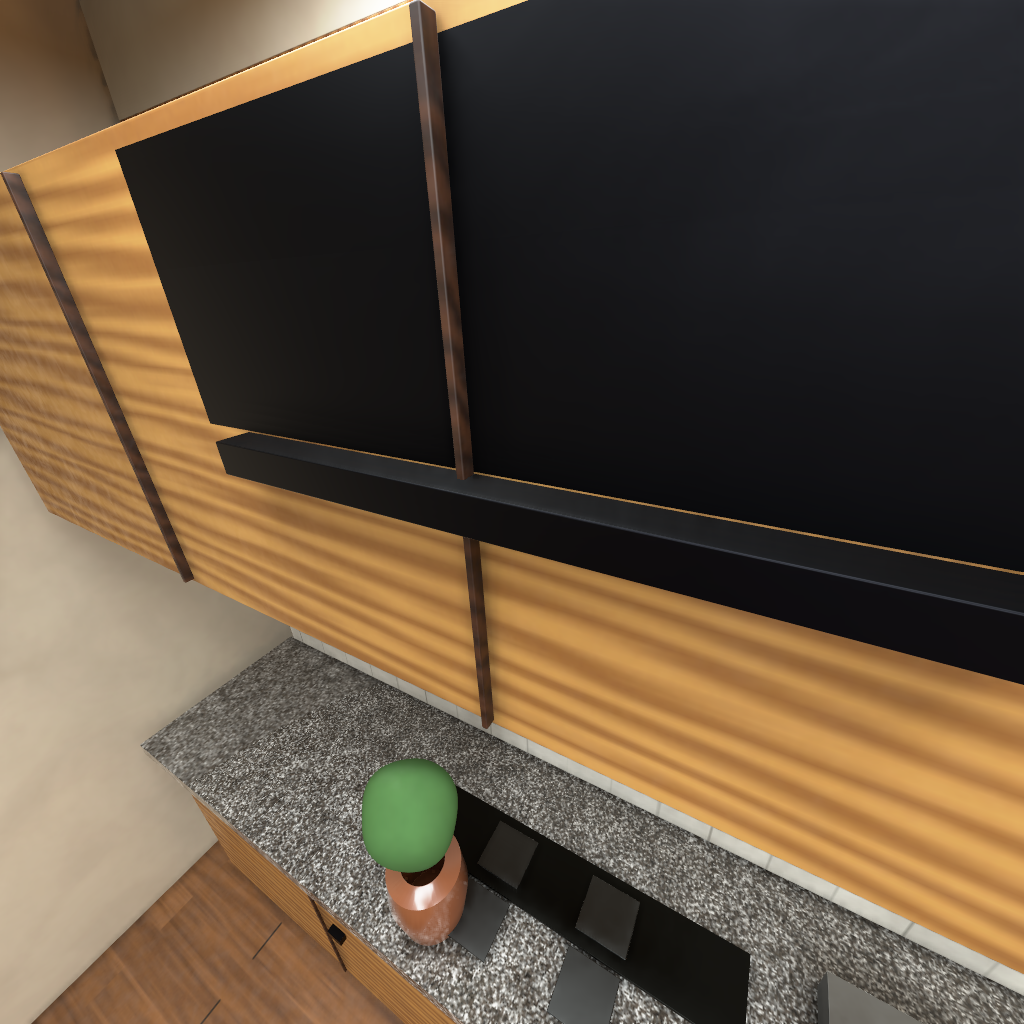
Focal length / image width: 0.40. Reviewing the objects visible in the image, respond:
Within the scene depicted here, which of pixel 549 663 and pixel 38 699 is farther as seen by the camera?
pixel 38 699

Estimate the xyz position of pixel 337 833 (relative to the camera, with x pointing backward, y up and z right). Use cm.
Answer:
(-148.5, -105.8, -57.4)

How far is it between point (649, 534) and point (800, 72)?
0.289 m

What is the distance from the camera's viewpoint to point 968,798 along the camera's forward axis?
37.1 cm

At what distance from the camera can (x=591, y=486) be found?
42.4 centimetres

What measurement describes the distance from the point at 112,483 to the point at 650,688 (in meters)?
1.226

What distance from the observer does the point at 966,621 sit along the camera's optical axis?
0.277m

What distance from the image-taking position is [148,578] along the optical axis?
1838 millimetres

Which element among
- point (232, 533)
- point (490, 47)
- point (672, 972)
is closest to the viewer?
point (490, 47)

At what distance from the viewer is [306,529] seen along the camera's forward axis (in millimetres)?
704

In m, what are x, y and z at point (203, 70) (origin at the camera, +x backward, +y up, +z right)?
(-1.224, 1.198, -0.837)

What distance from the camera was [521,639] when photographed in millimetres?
562

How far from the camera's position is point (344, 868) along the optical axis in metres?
1.394

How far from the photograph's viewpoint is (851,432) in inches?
12.11

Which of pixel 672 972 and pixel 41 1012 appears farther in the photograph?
pixel 41 1012

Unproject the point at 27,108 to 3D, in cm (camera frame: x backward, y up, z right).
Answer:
(-132.7, 118.6, -142.5)

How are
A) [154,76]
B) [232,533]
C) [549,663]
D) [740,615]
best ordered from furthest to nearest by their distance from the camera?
[154,76] → [232,533] → [549,663] → [740,615]

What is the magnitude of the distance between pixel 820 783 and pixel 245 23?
186.8cm

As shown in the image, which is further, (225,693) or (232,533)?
(225,693)

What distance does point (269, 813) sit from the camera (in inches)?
61.03

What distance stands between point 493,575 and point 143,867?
270.9 centimetres

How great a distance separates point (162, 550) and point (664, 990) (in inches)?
63.91

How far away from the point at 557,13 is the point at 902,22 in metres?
0.195
